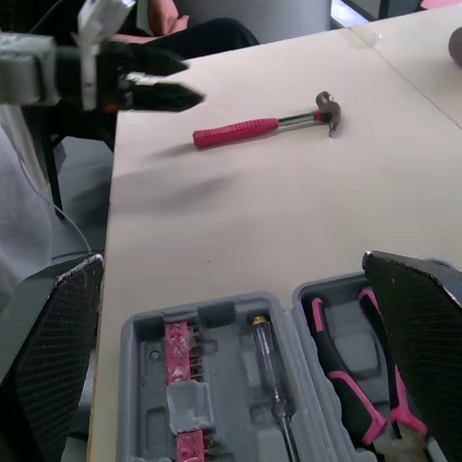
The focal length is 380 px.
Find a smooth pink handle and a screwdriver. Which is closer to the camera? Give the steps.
Smooth pink handle: pixel (250, 129), depth ≈ 46.0 cm
Screwdriver: pixel (266, 351), depth ≈ 26.3 cm
Compare the depths: 26.3 < 46.0
Closer to the camera: screwdriver
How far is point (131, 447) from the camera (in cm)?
23.4
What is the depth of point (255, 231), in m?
0.360
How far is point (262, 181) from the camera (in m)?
0.407
